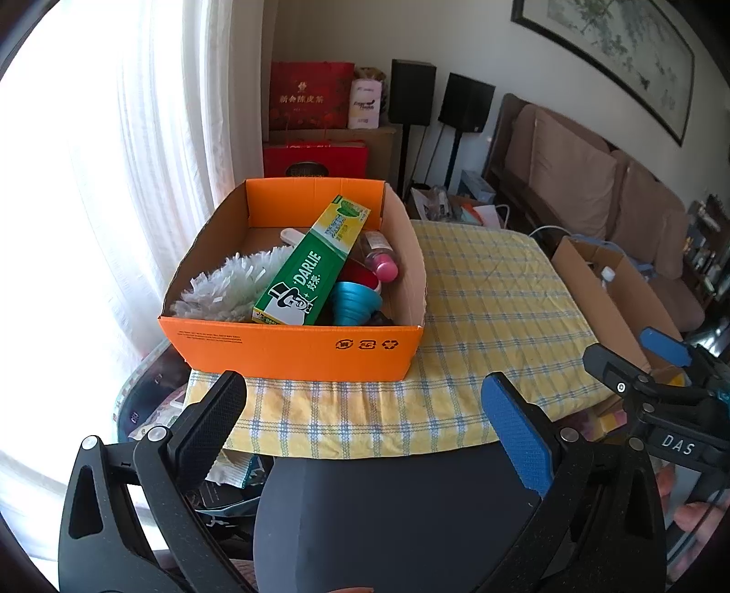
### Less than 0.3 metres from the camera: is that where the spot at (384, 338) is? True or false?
True.

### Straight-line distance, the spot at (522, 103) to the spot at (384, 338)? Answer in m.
1.277

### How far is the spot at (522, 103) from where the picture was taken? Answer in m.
0.870

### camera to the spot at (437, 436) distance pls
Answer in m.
0.249

